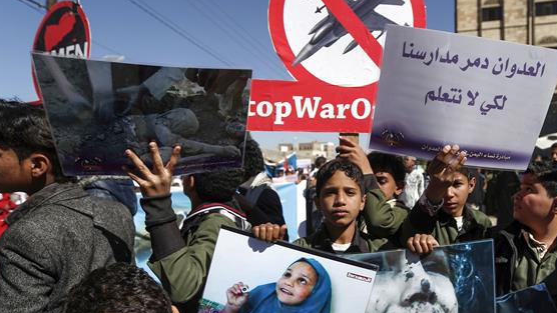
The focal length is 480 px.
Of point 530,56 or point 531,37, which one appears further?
point 531,37

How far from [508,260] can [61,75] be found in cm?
181

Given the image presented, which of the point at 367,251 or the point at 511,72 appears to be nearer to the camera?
the point at 511,72

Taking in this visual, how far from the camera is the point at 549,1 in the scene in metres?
38.5

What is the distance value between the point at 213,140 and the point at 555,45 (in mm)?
42933

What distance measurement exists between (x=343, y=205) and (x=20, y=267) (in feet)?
3.97

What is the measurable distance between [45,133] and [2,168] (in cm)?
18

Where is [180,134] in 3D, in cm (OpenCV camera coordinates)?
(-32, -7, 158)

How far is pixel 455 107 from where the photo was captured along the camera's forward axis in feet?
5.55

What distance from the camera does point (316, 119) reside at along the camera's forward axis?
2.20 metres

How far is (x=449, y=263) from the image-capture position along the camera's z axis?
1736mm

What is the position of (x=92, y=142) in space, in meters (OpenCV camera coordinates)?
(-0.58, -0.04, 1.49)

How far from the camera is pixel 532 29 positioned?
127 feet

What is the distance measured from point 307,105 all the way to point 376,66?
1.27 ft

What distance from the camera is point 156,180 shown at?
5.17 ft

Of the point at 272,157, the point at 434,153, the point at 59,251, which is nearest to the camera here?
the point at 59,251

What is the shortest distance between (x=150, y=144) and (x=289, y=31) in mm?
1073

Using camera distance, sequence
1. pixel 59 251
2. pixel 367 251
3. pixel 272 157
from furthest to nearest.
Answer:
pixel 272 157 → pixel 367 251 → pixel 59 251

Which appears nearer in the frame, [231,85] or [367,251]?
[231,85]

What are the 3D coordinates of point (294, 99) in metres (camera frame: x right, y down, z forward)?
(0.07, -0.26, 2.19)

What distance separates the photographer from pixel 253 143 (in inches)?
120

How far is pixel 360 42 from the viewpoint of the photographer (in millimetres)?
2281

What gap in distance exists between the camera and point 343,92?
7.35ft
